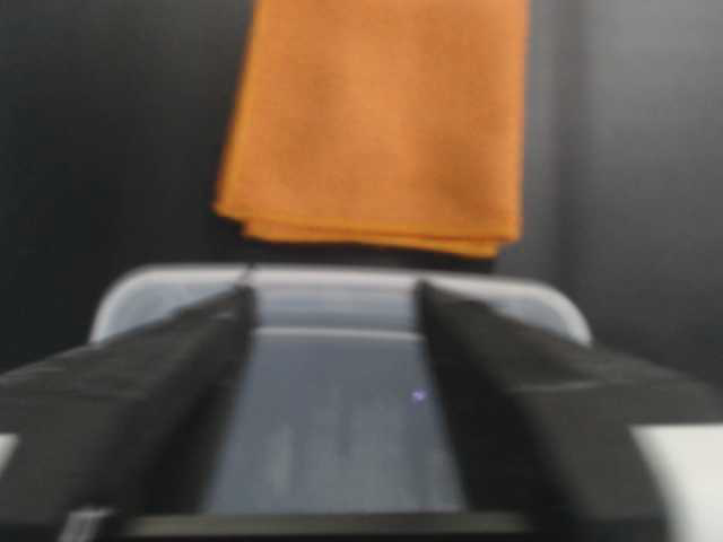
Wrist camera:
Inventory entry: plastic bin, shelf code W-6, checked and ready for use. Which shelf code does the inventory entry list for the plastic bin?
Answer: Shelf code W-6
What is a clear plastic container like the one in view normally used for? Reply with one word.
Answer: Storage
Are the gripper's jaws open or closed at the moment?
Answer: They are open
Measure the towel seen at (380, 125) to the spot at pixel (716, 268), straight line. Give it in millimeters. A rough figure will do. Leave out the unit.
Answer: 191
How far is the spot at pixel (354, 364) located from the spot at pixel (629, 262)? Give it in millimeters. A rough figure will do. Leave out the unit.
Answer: 153
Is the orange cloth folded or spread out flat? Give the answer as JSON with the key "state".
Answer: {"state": "folded"}
